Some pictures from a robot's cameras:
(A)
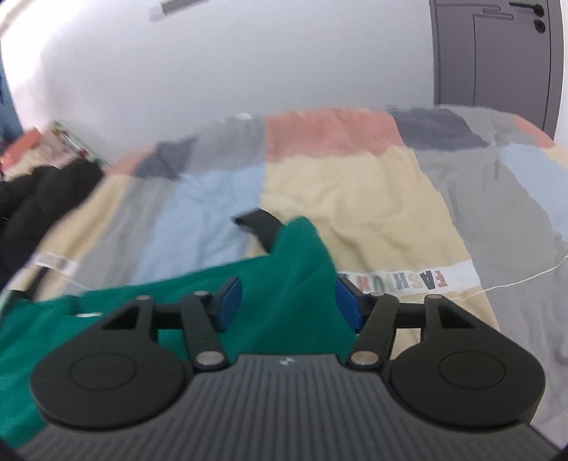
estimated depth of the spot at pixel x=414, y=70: 124 cm
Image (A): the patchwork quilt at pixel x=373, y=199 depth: 29 cm
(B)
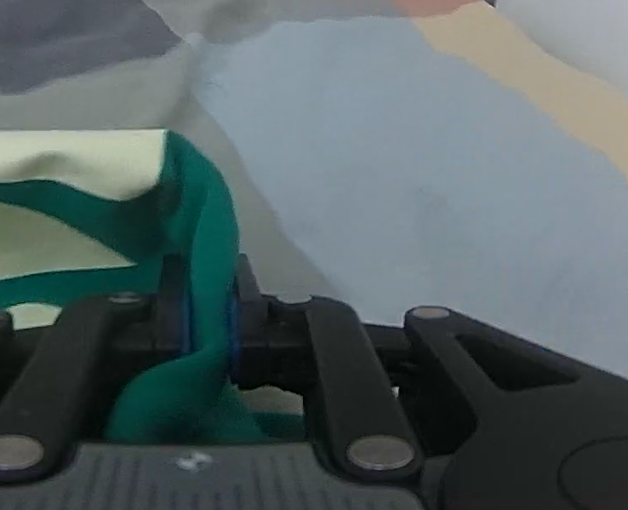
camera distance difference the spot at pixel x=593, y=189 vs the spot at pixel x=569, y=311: 5 cm
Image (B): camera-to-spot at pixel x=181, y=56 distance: 30 cm
